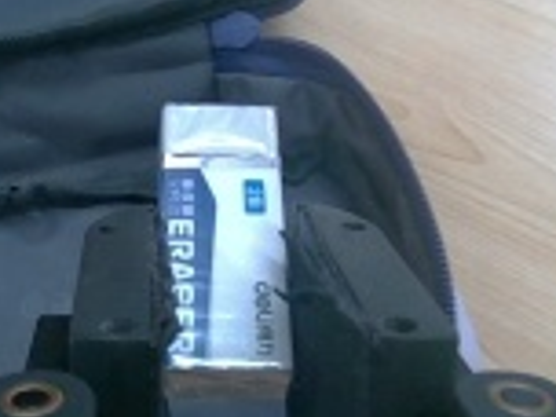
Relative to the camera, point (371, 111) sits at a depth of 19.4 centimeters.
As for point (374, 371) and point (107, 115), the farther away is point (107, 115).
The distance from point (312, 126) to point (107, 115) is 5.5 centimeters.
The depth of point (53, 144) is 21.4 centimeters.
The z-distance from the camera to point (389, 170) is 19.2 centimeters.
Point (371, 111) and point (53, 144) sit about 8.6 centimeters from each other.
